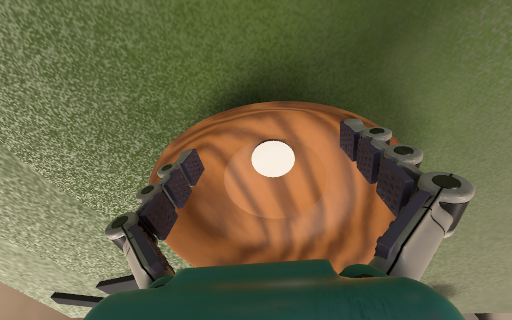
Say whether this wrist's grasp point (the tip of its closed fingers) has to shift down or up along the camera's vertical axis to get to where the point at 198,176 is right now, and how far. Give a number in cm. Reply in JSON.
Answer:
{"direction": "down", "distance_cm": 2.4}

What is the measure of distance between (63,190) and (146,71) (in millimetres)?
297

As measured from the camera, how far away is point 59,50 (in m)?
0.20

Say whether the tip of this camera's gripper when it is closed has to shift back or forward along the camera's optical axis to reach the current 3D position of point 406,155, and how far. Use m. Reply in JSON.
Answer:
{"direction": "back", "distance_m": 0.065}

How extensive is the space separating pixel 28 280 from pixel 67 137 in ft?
2.11

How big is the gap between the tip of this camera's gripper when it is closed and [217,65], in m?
0.12

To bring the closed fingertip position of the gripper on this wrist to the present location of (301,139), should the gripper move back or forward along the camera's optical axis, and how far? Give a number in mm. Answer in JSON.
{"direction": "forward", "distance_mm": 86}

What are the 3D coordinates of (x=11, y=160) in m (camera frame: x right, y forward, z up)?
(-0.402, 0.296, -0.001)

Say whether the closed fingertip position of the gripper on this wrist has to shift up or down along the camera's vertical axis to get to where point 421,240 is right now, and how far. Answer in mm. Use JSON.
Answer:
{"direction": "down", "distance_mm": 36}

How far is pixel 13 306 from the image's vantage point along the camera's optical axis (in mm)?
1838

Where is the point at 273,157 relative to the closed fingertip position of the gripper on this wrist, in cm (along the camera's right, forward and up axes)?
(1.6, 10.1, -0.7)

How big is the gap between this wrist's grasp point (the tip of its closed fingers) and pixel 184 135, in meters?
0.07

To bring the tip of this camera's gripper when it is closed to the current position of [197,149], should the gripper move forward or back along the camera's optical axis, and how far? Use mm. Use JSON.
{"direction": "forward", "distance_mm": 71}

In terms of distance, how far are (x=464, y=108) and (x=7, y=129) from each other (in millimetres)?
615

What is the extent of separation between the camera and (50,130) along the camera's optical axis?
262 mm

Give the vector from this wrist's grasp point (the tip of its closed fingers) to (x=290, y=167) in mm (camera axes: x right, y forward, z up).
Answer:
(41, 108, -21)

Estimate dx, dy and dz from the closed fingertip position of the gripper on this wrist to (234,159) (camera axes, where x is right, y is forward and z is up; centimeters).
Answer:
(-3.9, 11.3, -1.0)

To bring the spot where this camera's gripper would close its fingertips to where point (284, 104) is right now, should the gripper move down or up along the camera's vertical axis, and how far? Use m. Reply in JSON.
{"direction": "up", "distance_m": 0.030}

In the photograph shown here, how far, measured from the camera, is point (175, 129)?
25.0 cm

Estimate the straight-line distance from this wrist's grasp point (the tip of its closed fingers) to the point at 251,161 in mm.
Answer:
115
